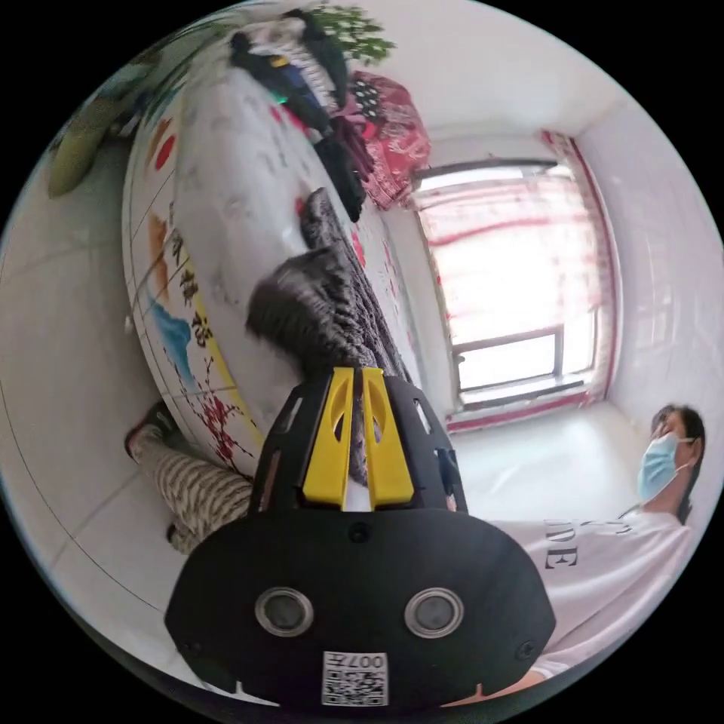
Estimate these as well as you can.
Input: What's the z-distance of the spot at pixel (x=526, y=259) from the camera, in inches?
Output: approx. 70 in
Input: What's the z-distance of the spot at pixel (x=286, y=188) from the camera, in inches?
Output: approx. 15 in
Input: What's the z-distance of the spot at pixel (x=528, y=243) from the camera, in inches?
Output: approx. 67 in
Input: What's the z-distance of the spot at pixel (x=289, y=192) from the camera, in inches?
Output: approx. 15 in
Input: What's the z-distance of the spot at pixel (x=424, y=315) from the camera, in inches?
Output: approx. 90 in
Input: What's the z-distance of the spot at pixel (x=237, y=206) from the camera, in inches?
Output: approx. 9 in
